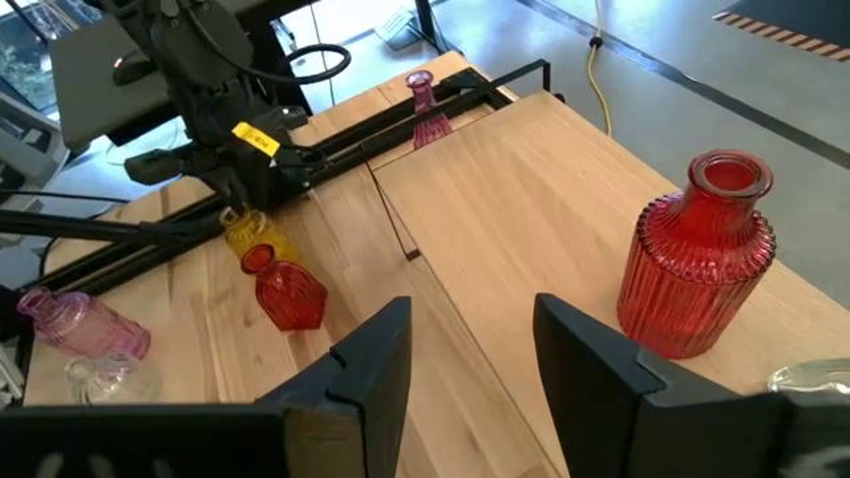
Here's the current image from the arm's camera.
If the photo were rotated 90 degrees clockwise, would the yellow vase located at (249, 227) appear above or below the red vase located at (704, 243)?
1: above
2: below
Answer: 1: above
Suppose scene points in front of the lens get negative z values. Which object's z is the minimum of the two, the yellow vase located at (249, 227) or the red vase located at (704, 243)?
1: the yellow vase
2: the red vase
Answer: 1: the yellow vase
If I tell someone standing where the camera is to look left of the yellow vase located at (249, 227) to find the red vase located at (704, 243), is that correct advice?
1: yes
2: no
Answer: 2: no
